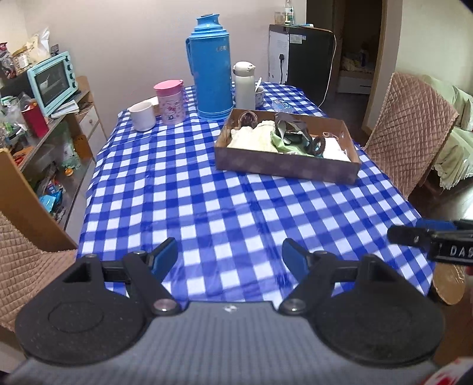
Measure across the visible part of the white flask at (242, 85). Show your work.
Physical size ~ 6.6 cm
Opposite edges: (234, 85), (255, 85)
Size in pixels = 255 - 234 = 21 px
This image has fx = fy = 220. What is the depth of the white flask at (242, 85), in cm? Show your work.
Distance from the camera = focal length * physical size / size in pixels = 220 * 6.6 / 21 = 69.1 cm
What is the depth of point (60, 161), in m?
1.020
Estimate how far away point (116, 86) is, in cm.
121.4
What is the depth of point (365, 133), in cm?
205.9
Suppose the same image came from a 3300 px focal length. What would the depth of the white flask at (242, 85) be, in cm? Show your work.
Distance from the camera = focal length * physical size / size in pixels = 3300 * 6.6 / 21 = 1037.1 cm
